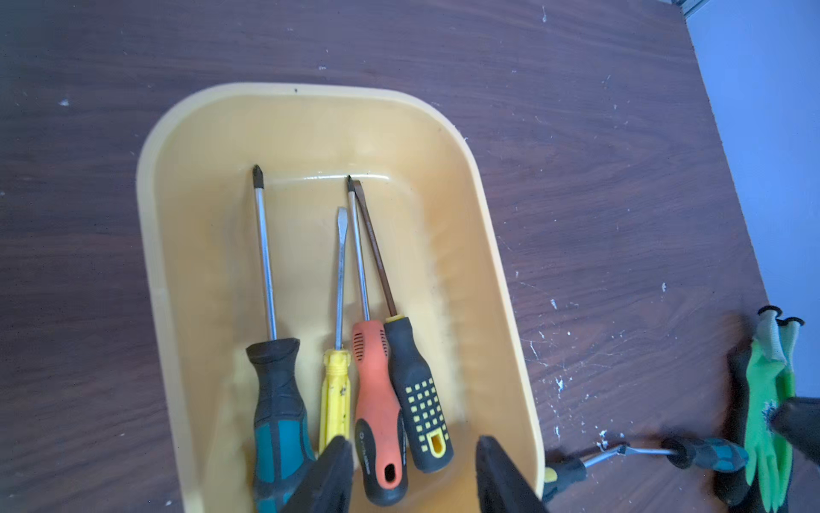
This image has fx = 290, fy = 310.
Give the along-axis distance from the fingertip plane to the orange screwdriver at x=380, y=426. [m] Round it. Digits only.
0.05

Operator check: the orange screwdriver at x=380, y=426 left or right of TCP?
left

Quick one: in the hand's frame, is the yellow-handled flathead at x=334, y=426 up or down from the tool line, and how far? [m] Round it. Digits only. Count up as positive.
-0.06

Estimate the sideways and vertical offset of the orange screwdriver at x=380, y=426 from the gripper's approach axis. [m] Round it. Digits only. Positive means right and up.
[-0.02, -0.06]

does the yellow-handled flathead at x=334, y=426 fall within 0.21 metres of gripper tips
yes

